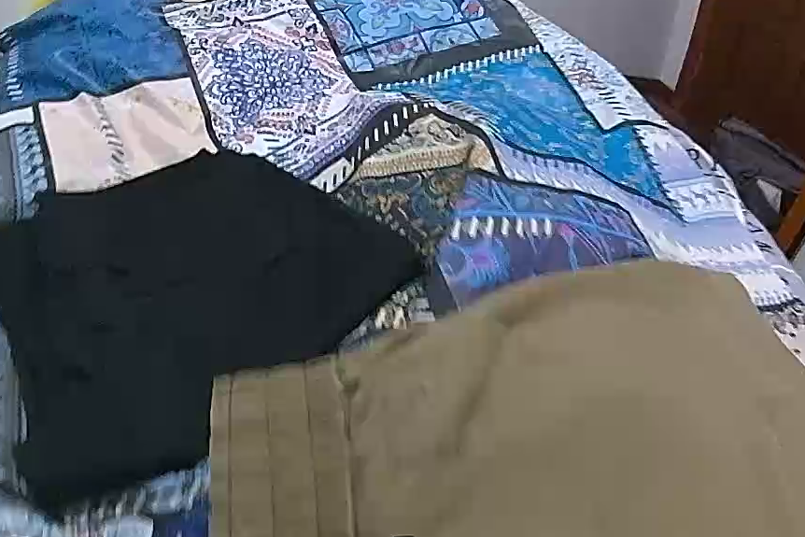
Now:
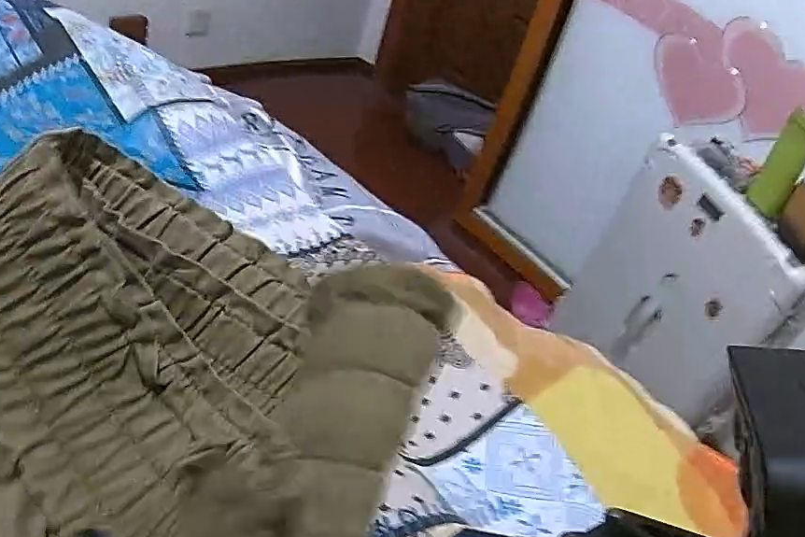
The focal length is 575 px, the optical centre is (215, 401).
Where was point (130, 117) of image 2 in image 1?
[607, 126]
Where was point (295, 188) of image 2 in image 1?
[748, 239]
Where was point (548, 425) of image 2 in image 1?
out of view
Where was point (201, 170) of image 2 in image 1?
[677, 199]
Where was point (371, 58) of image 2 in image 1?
[672, 83]
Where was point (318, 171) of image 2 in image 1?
[751, 223]
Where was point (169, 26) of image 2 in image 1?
hidden
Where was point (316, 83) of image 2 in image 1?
hidden
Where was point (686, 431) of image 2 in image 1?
out of view
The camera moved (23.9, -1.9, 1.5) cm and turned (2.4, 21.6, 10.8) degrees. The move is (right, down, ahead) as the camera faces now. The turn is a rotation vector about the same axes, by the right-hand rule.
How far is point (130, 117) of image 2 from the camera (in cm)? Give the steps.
Same point in image 1: (607, 126)
Lens distortion: too large to triangulate
Estimated depth ≈ 52.8 cm
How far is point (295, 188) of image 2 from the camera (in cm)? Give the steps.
Same point in image 1: (748, 239)
Lens distortion: too large to triangulate
Estimated depth ≈ 50.1 cm
